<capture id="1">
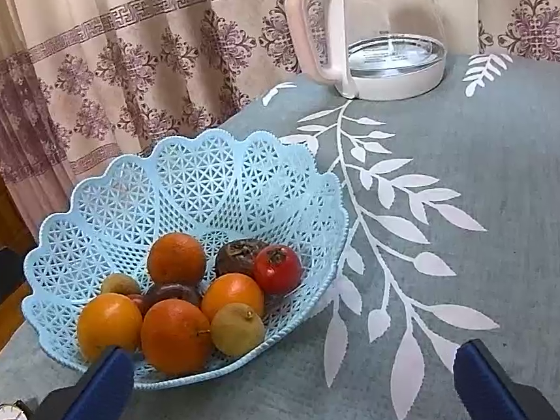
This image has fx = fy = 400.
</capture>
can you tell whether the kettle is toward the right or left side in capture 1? right
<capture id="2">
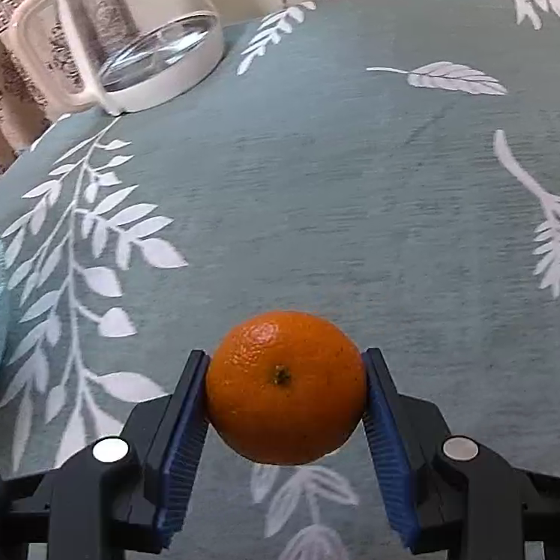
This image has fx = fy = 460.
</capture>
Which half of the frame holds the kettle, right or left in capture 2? left
